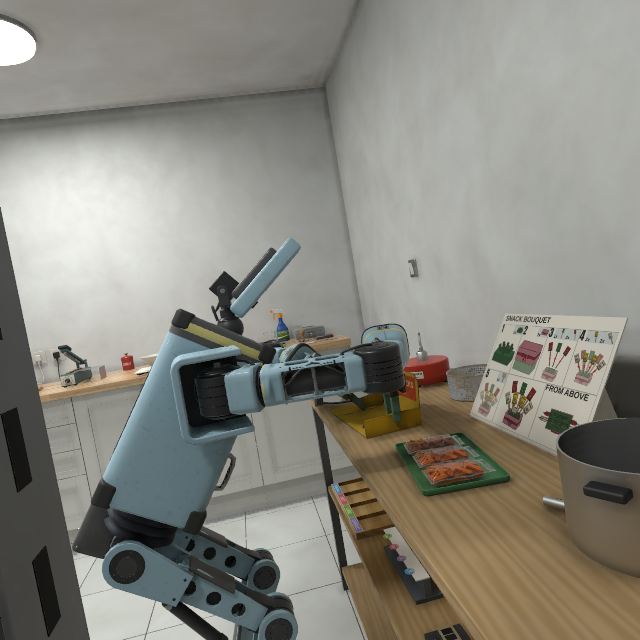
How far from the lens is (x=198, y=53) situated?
103.36 inches

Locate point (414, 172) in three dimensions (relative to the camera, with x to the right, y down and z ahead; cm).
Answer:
(41.2, -64.4, 209.0)

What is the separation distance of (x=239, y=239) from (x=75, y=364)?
135.2 centimetres

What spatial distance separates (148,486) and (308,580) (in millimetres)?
1292

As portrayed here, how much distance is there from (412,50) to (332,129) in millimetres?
1501

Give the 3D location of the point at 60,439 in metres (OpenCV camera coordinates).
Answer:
(-1.402, 0.646, 2.587)

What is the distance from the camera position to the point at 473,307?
177.5 centimetres

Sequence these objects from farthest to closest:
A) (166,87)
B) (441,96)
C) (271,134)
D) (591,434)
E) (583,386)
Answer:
(271,134)
(166,87)
(441,96)
(583,386)
(591,434)

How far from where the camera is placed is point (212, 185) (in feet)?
10.612

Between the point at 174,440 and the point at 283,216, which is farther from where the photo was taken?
the point at 283,216

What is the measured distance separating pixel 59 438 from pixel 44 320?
0.894 metres

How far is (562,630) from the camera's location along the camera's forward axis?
53.2 cm

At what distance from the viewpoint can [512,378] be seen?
1204mm

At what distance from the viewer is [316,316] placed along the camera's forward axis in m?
3.383

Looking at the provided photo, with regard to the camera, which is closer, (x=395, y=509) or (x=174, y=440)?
(x=395, y=509)

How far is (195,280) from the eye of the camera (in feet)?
10.624

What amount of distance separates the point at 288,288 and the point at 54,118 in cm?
184.4

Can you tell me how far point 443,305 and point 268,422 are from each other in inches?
50.49

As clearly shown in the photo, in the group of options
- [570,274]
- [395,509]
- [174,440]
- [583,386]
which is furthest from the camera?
[570,274]

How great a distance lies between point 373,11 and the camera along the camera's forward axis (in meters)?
2.229

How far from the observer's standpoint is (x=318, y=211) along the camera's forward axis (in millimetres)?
3359

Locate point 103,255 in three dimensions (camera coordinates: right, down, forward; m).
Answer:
(-1.418, -0.422, 3.137)

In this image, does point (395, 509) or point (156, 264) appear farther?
point (156, 264)
